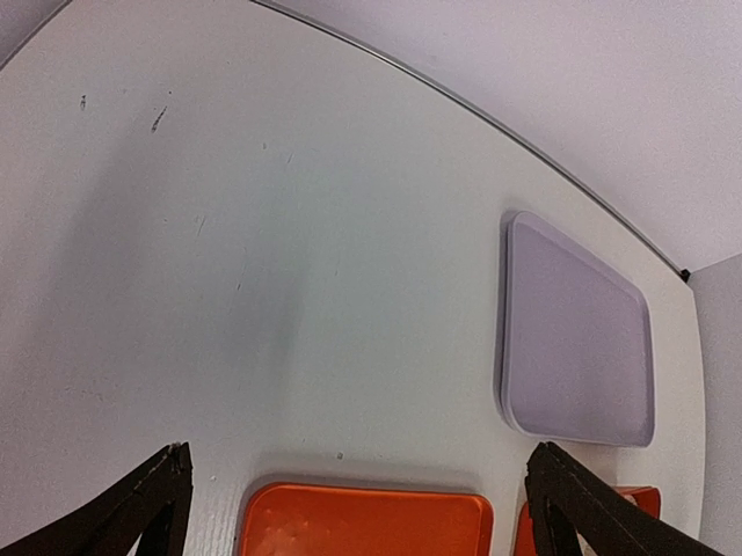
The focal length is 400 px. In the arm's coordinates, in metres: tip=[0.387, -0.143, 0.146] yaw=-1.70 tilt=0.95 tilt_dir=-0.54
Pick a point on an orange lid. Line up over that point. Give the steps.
Orange lid: pixel (292, 520)
Where the gripper would land: (242, 444)
Error right in the image ≈ 0.031 m
Error up in the image ≈ -0.046 m
Image right, in the arm's axes = (cos(yaw), sin(yaw)) = (cos(-1.70), sin(-1.70)) = (-0.129, -0.992)
Image up, in the arm's axes = (-sin(yaw), cos(yaw)) = (0.992, -0.129)
Move = error right × image right + error up × image up = 0.031 × (-0.129, -0.992) + (-0.046) × (0.992, -0.129) = (-0.050, -0.025) m
Goal = tip + move = (0.387, -0.143) + (-0.050, -0.025) = (0.337, -0.168) m
Distance to move = √((-0.050)² + (-0.025)²) = 0.056 m
Lined up already (within 0.02 m)? 0.056 ≥ 0.02, so no
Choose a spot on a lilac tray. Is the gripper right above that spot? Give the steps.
Lilac tray: pixel (577, 375)
Where the gripper would land: (242, 444)
Error right in the image ≈ 0.322 m
Error up in the image ≈ 0.050 m
Image right, in the arm's axes = (cos(yaw), sin(yaw)) = (cos(-1.70), sin(-1.70)) = (-0.129, -0.992)
Image up, in the arm's axes = (-sin(yaw), cos(yaw)) = (0.992, -0.129)
Move = error right × image right + error up × image up = 0.322 × (-0.129, -0.992) + 0.050 × (0.992, -0.129) = (0.008, -0.326) m
Goal = tip + move = (0.387, -0.143) + (0.008, -0.326) = (0.395, -0.469) m
Distance to move = √(0.008² + (-0.326)²) = 0.326 m
Lined up (within 0.02 m)? 0.326 ≥ 0.02, so no
